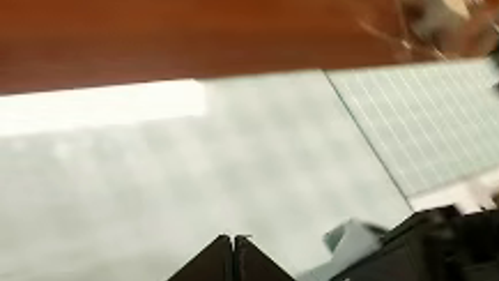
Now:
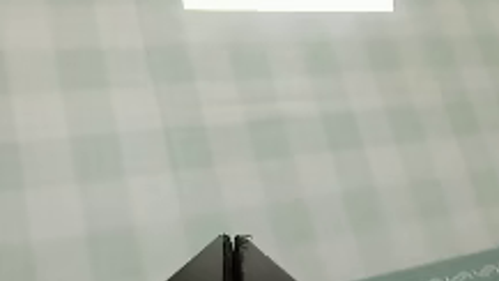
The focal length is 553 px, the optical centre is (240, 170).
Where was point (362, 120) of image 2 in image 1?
[110, 267]
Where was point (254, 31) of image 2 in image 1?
out of view
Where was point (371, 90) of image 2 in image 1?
[117, 236]
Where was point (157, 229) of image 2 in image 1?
out of view
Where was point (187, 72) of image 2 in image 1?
out of view
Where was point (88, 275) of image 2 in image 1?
out of view
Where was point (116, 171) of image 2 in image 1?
out of view
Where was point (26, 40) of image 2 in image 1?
out of view
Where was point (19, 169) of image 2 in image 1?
out of view
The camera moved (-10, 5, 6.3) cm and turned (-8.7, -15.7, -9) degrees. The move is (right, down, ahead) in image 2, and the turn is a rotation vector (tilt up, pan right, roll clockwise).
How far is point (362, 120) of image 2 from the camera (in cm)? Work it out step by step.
Match in image 1: (110, 267)
Lens distortion: small
Corrected for the turn = (110, 267) rotated by (8.7, 15.7, 9) degrees = (258, 171)
Shift in x = 258 - 362 = -104 px
Pixels from centre = 258 - 240 = 18 px
Depth = (focal length * move right - pixels from centre * move ahead) / shift = (553 * (-10) - 18 * 6.3) / (-104) = (-5530 - 113.4) / (-104) = -5643.4 / (-104) = 54.3 cm
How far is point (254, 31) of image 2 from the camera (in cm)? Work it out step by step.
Match in image 1: out of view, so can't triangulate
Depth by eye: about 53.2 cm
